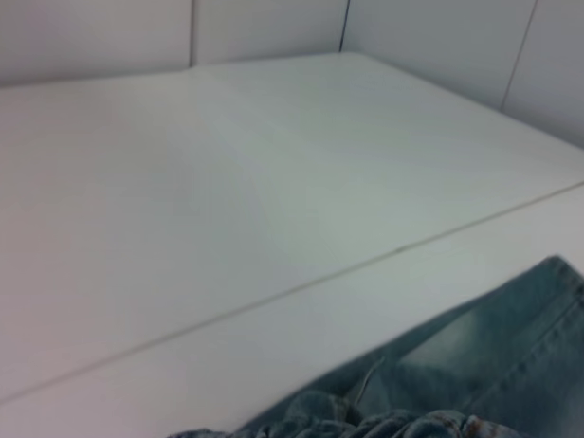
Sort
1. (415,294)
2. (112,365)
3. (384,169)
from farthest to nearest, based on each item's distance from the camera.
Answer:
(384,169)
(415,294)
(112,365)

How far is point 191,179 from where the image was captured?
2.154 ft

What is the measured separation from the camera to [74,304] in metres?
0.457

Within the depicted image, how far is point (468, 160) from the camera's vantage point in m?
0.804

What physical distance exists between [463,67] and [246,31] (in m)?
0.396

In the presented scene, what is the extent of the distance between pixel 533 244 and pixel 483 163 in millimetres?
198

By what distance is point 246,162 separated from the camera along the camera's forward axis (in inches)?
27.97

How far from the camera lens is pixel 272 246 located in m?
0.560

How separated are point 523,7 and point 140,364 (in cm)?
84.8

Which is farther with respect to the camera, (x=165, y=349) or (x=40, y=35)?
(x=40, y=35)

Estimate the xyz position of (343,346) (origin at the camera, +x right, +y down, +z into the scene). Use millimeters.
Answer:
(41, 101, 456)

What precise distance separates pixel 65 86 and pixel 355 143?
1.420 feet

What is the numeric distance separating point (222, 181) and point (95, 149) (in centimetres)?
16.3

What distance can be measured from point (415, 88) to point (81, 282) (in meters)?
0.761

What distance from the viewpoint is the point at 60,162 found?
2.137 ft

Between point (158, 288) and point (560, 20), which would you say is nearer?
point (158, 288)

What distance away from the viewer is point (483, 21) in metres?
1.006

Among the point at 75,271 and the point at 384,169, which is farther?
the point at 384,169

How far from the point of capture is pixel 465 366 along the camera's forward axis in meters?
0.449

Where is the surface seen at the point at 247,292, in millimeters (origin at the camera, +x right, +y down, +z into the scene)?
(-38, 63, 496)

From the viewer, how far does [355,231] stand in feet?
1.986

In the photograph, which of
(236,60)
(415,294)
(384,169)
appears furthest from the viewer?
(236,60)

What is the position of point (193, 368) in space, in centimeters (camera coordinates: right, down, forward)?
(-7.1, 10.8, 41.6)
